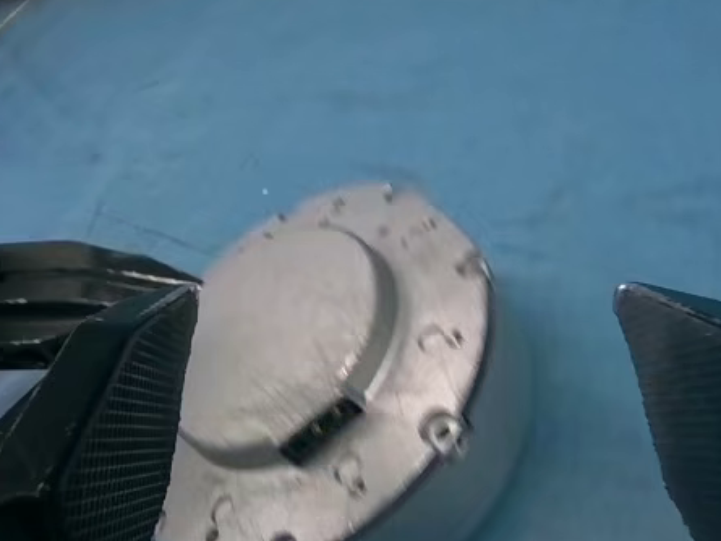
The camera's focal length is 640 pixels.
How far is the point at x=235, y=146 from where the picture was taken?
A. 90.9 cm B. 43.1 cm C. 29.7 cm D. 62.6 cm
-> C
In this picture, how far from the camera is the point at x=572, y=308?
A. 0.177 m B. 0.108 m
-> A
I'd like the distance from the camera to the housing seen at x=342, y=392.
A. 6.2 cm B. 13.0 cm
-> B
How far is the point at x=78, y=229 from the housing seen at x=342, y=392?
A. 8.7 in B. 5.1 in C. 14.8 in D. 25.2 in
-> A
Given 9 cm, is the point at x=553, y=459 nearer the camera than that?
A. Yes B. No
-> B
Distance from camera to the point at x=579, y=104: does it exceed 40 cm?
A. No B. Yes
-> A
